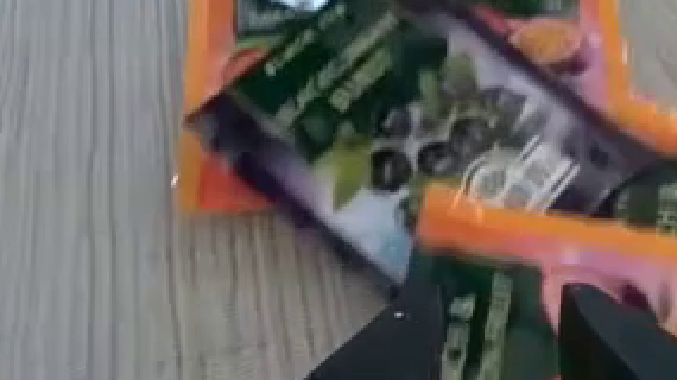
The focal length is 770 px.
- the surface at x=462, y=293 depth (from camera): 13.9 centimeters.
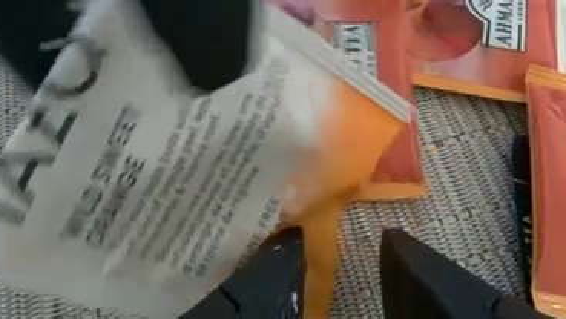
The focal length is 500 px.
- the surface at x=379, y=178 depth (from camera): 11.3 centimeters.
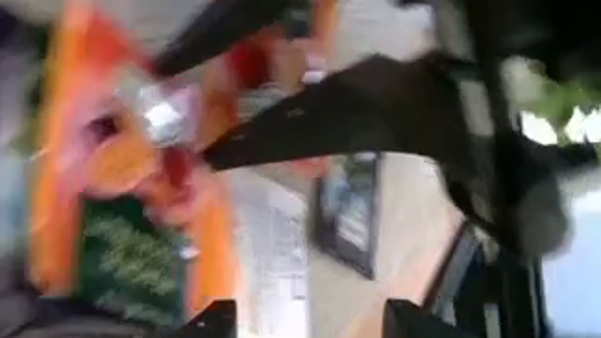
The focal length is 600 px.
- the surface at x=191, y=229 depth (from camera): 17.5 centimeters.
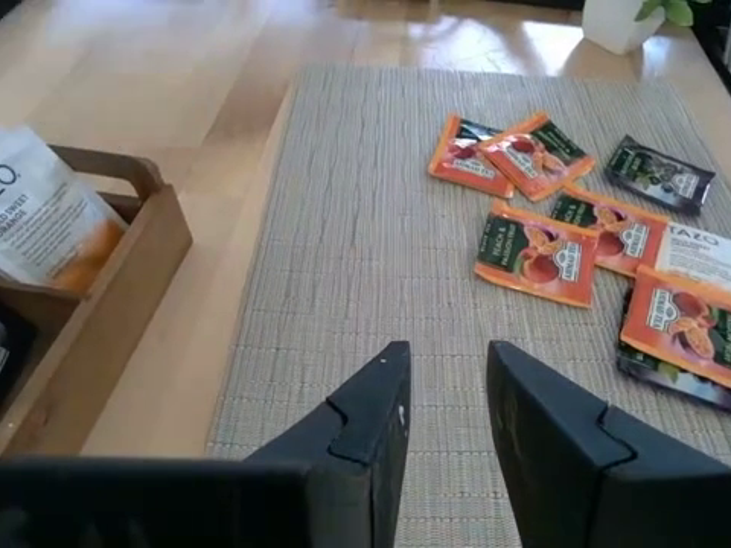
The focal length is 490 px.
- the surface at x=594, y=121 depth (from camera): 41.3 centimeters.
